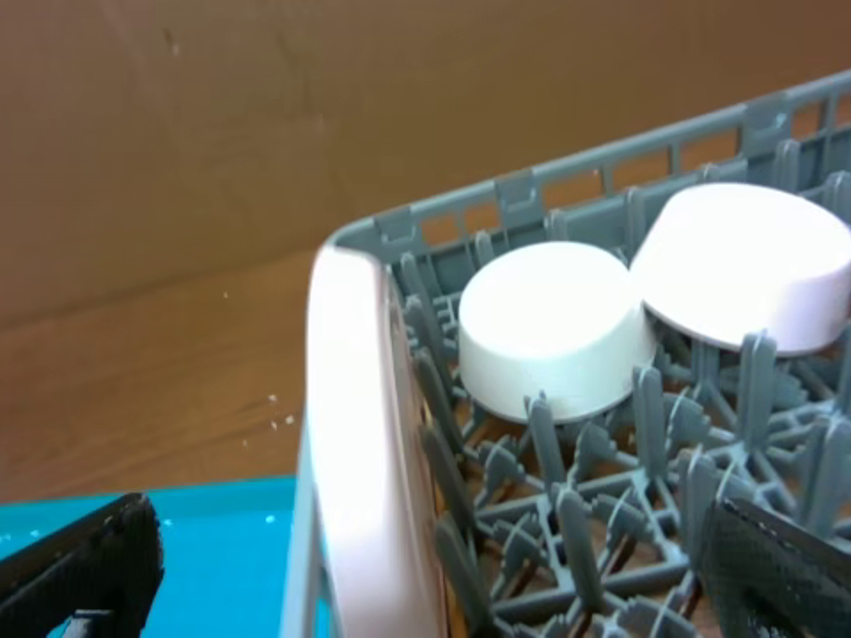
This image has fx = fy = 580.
1. How wide should I open the fingers to get around the small white bowl near (555, 337), in cm? Answer in a sentence.
From the image, the width of the small white bowl near (555, 337) is estimated at 10.3 cm.
2. what is distance between the grey dish rack near (848, 435) and the small white bowl near (555, 337)
In cm, please. Answer in a sentence.
From the grey dish rack near (848, 435) to the small white bowl near (555, 337) it is 12.8 cm.
